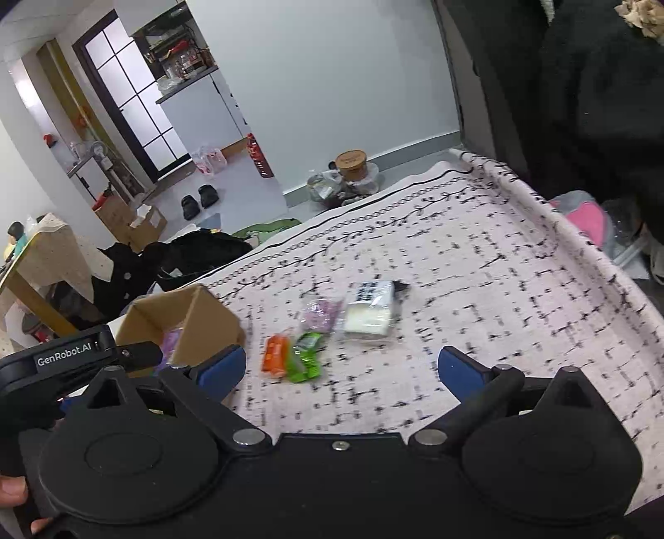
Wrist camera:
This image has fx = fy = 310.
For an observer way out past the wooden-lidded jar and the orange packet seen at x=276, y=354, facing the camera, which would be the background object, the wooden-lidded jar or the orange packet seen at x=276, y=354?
The orange packet
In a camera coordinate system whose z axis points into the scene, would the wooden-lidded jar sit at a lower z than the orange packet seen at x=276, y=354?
No
